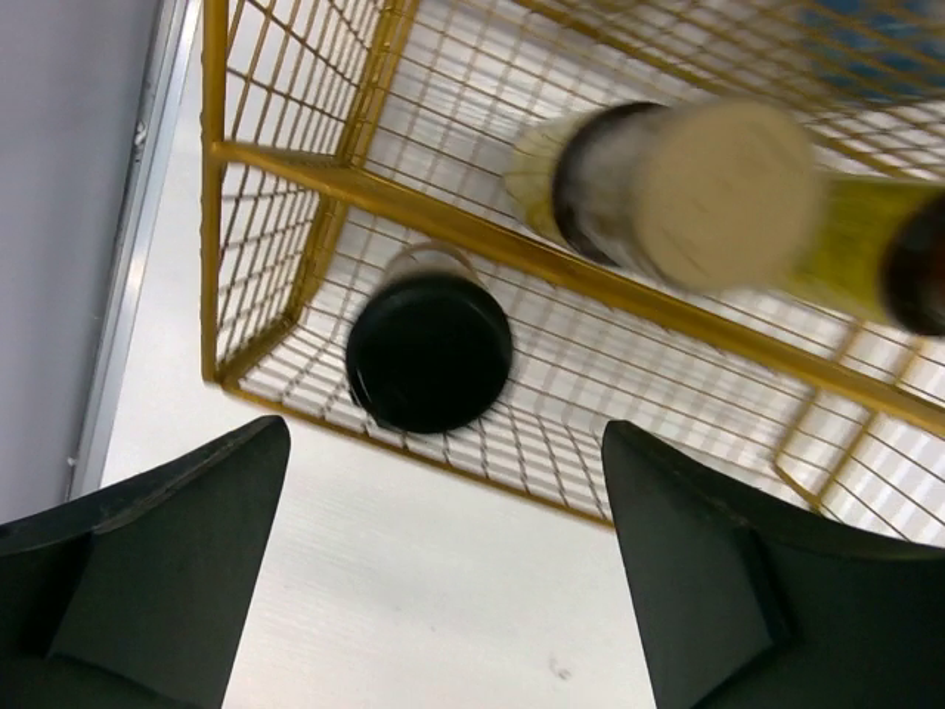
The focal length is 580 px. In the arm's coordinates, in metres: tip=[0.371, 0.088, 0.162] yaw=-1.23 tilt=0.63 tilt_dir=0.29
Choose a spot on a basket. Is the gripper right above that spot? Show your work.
Basket: at (362, 118)
Spot straight below the gripper: (445, 429)
Offset right in the image ≈ -0.033 m
Offset up in the image ≈ 0.091 m
Image right, in the arm's axes = (cos(yaw), sin(yaw)) = (cos(-1.23), sin(-1.23)) = (0.334, -0.942)
Image up, in the arm's axes = (-sin(yaw), cos(yaw)) = (0.942, 0.334)
Move = offset right × image right + offset up × image up = -0.033 × (0.334, -0.942) + 0.091 × (0.942, 0.334) = (0.075, 0.061) m
New position = tip + move = (0.371, 0.088) + (0.075, 0.061) = (0.446, 0.149) m
Distance to move = √(0.075² + 0.061²) = 0.097 m
Lined up (within 0.02 m)? 0.097 ≥ 0.02, so no
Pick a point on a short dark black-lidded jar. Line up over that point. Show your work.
Short dark black-lidded jar: at (428, 355)
Spot straight below the gripper: (445, 429)
Offset right in the image ≈ -0.004 m
Offset up in the image ≈ 0.023 m
Image right, in the arm's axes = (cos(yaw), sin(yaw)) = (cos(-1.23), sin(-1.23)) = (0.334, -0.942)
Image up, in the arm's axes = (-sin(yaw), cos(yaw)) = (0.942, 0.334)
Move = offset right × image right + offset up × image up = -0.004 × (0.334, -0.942) + 0.023 × (0.942, 0.334) = (0.020, 0.011) m
New position = tip + move = (0.371, 0.088) + (0.020, 0.011) = (0.391, 0.099) m
Distance to move = √(0.020² + 0.011²) = 0.023 m
Lined up before the move (within 0.02 m)? 0.023 ≥ 0.02, so no
